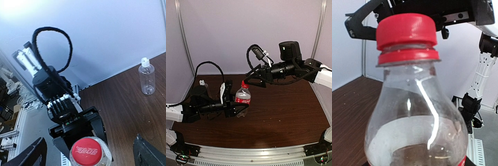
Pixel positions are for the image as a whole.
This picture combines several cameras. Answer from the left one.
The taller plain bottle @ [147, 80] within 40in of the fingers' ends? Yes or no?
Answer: yes
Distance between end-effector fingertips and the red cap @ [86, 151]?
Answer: 0.010m
